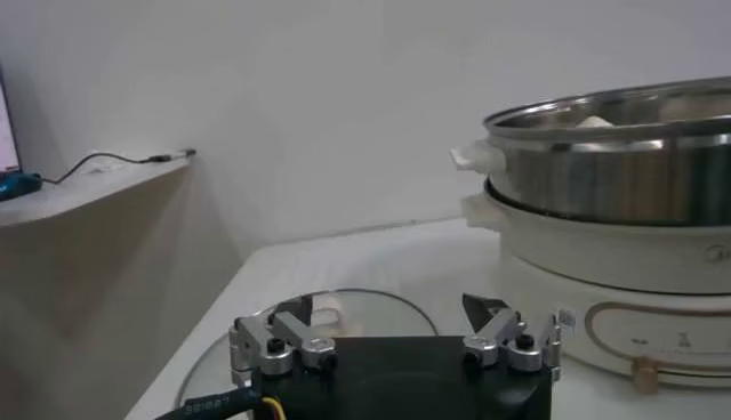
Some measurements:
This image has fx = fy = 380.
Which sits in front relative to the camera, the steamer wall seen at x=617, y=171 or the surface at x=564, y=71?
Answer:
the steamer wall seen at x=617, y=171
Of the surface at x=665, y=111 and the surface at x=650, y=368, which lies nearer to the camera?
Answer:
the surface at x=650, y=368
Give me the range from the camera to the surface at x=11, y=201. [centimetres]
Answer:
roughly 49.4 cm
